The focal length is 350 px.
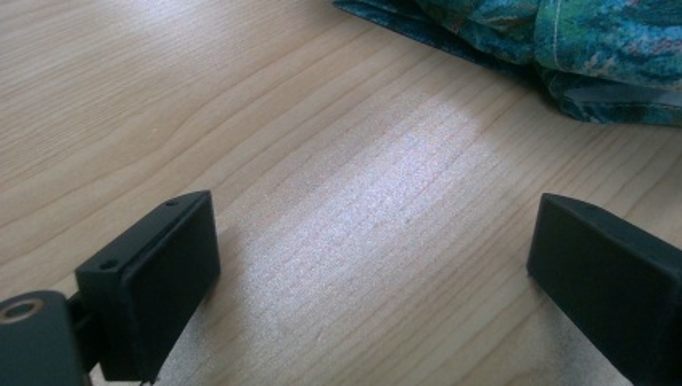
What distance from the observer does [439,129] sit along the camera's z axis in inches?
4.73

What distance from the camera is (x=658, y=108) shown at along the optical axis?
0.388 feet

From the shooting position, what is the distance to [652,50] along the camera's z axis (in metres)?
0.088

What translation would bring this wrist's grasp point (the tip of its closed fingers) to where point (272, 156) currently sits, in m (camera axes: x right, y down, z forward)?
(-0.032, -0.020, 0.002)

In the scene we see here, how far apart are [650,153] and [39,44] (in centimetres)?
23.1

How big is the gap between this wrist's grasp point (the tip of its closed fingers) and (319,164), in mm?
24

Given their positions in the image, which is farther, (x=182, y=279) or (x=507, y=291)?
(x=507, y=291)

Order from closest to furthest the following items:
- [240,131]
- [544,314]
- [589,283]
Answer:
[589,283] < [544,314] < [240,131]

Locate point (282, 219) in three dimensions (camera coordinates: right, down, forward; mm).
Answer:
(-18, 8, 106)

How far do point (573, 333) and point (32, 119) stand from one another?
7.29 inches

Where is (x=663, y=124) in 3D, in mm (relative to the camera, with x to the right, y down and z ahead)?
(111, -24, 119)

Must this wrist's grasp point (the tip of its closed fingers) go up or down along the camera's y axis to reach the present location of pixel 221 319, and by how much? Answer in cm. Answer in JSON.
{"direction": "down", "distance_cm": 2.6}

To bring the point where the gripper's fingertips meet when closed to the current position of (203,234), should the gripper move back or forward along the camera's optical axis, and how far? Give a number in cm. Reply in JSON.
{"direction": "back", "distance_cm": 3.2}

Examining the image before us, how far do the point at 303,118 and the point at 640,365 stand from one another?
107 millimetres

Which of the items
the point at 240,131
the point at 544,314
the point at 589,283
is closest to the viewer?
the point at 589,283

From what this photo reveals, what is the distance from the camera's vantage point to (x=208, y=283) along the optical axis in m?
0.085

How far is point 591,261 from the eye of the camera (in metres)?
0.070

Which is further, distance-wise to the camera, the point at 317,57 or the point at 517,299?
the point at 317,57

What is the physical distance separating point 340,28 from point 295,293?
0.107 m

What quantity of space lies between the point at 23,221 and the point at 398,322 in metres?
0.117

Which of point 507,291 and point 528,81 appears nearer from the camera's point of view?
point 507,291

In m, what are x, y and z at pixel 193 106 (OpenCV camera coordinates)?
(-0.053, -0.031, 0.126)

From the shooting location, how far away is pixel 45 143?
0.390ft

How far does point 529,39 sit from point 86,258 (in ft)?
0.499

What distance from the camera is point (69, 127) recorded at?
0.122 meters

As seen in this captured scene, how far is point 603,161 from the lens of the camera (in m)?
0.114

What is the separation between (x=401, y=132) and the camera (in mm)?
120
